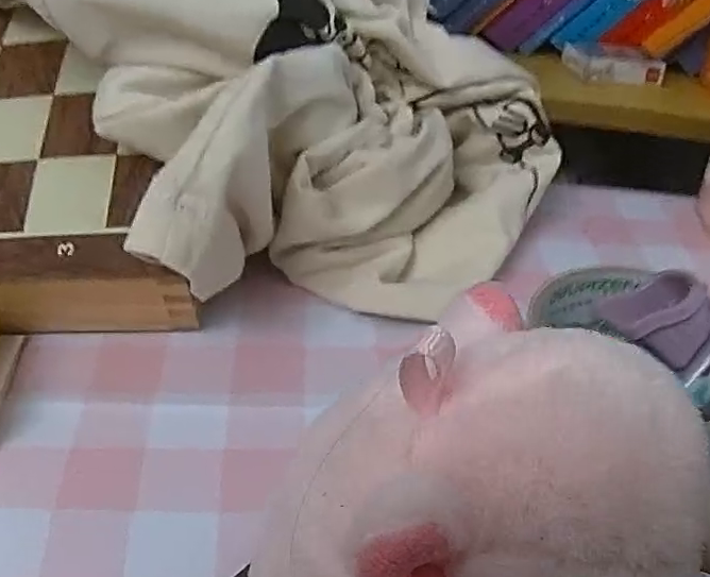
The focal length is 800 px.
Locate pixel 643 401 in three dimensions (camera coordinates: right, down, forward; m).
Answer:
(0.037, 0.014, 0.097)

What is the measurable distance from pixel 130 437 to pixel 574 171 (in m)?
0.303

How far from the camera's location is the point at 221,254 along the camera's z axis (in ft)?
0.866

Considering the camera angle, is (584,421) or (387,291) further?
(387,291)

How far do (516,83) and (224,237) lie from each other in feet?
0.530

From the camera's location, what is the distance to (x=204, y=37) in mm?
268

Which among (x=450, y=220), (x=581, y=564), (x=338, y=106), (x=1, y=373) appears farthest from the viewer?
(x=450, y=220)

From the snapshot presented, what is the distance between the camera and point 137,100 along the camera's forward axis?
26.3cm

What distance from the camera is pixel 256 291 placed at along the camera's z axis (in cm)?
32.2

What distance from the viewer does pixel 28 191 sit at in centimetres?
27.2

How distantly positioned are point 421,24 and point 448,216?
90 millimetres

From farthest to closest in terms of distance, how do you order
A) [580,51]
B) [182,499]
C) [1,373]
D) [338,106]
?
[580,51]
[338,106]
[1,373]
[182,499]

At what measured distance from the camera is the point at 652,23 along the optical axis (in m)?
0.450

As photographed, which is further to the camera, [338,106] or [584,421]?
[338,106]

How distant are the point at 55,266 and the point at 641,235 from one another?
0.271 metres

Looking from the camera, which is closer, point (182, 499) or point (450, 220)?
point (182, 499)

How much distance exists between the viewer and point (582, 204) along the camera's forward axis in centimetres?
39.9

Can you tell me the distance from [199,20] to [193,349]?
11.9 cm

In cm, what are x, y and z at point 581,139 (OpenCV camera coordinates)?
(13.2, -9.0, 45.4)

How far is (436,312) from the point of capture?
0.305m

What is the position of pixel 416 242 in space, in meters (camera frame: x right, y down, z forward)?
(0.025, -0.019, 0.331)

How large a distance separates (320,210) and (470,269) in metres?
0.068

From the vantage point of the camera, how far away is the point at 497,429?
9.9 cm
